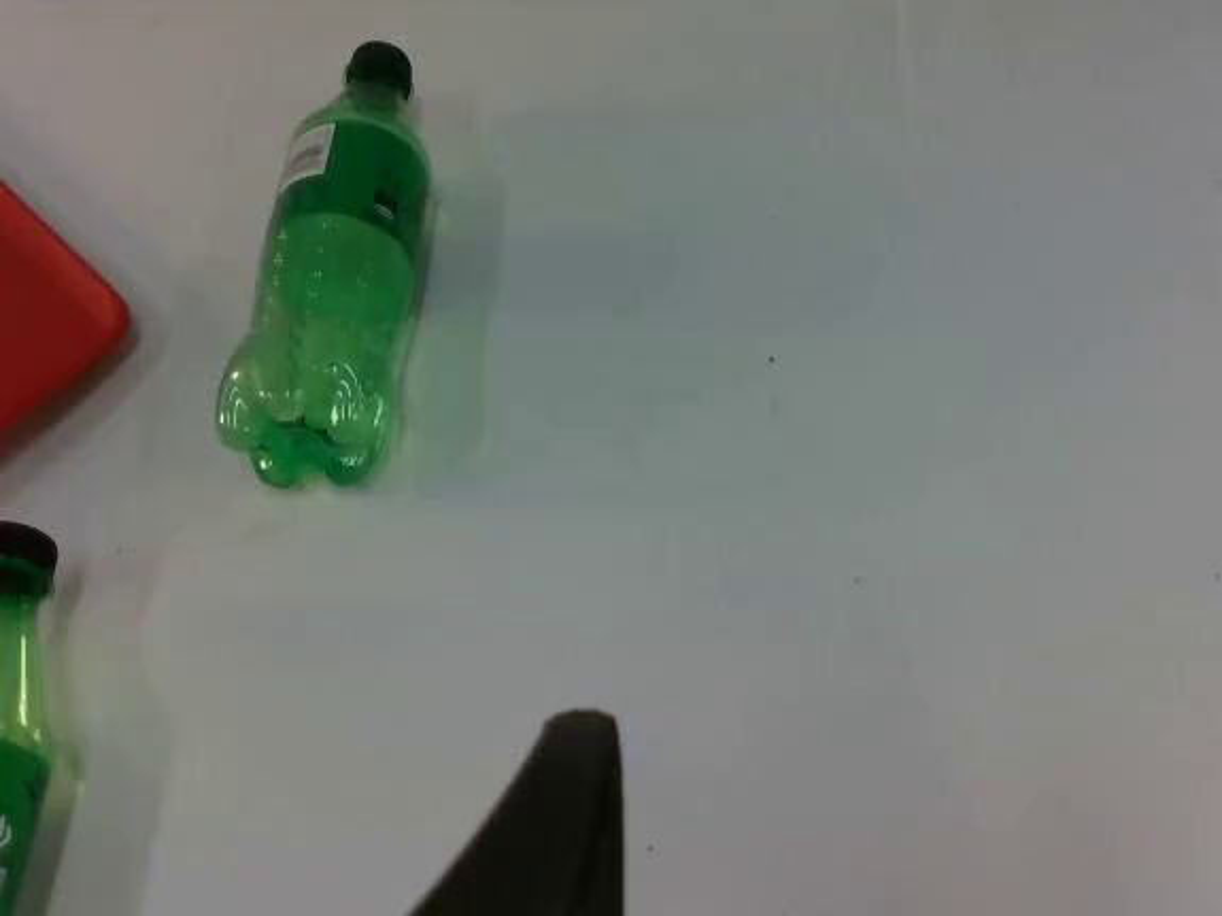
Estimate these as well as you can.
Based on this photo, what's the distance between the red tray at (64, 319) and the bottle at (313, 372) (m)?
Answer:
approximately 0.151 meters
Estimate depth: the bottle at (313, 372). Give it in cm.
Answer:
approximately 47.2 centimeters
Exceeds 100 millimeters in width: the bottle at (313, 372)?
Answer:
no
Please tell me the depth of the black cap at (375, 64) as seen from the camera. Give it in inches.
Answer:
approximately 23.6 inches
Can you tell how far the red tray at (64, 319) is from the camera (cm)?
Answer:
approximately 55.1 centimeters
